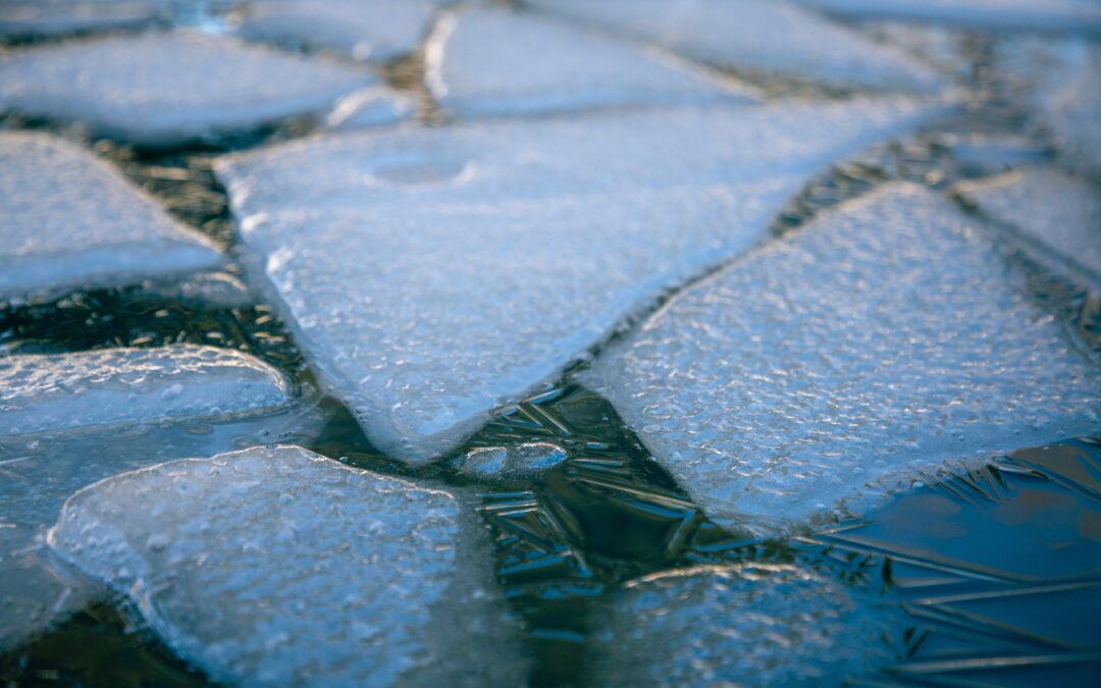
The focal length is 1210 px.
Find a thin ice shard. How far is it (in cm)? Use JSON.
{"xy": [510, 244], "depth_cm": 66.4}
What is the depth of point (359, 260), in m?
0.643
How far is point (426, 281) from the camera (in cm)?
62.9
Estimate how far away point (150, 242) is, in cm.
64.8
